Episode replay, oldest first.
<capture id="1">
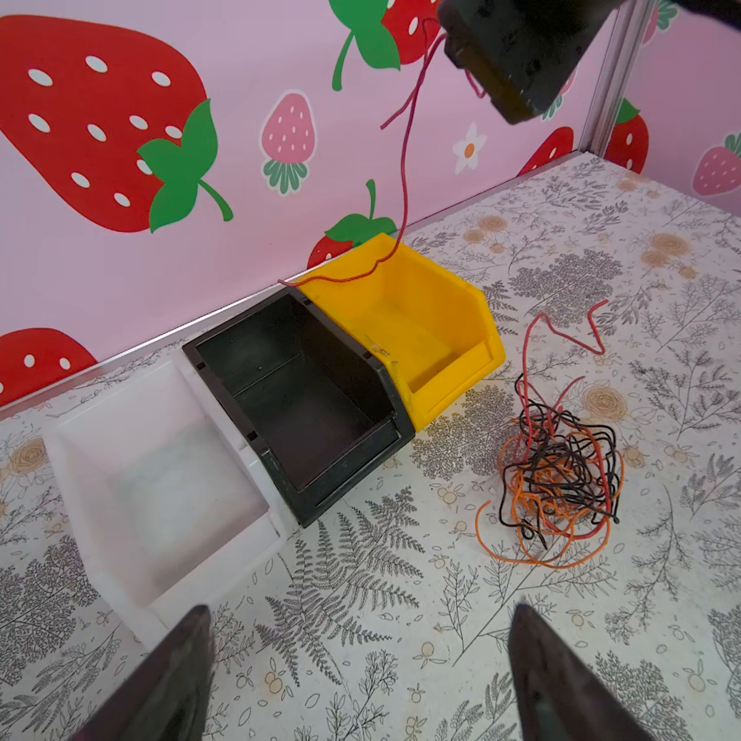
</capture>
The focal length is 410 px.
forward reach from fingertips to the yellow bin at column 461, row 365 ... 28.8 centimeters
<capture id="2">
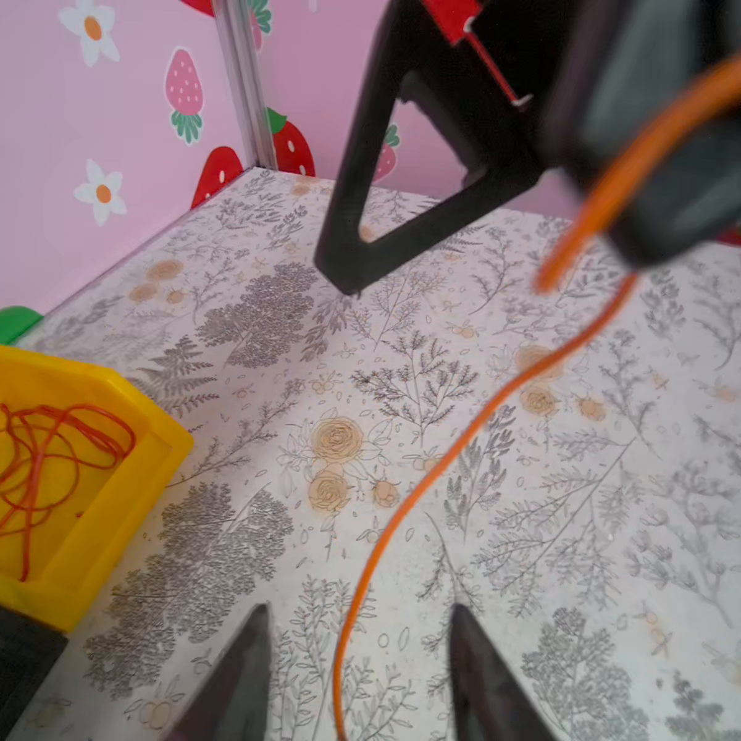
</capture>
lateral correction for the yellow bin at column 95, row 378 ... left 16.2 centimeters
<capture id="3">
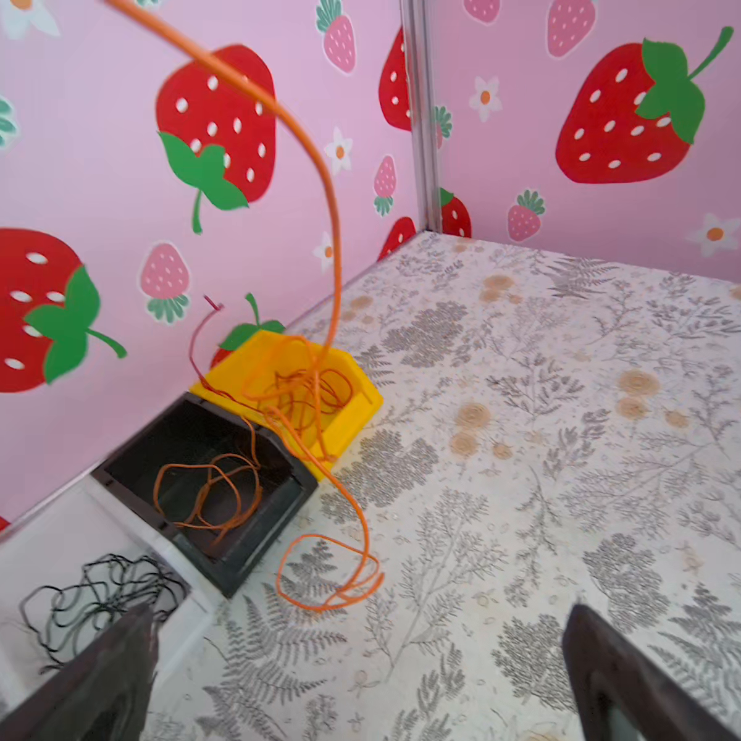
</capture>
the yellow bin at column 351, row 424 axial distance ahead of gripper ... 32.0 centimeters
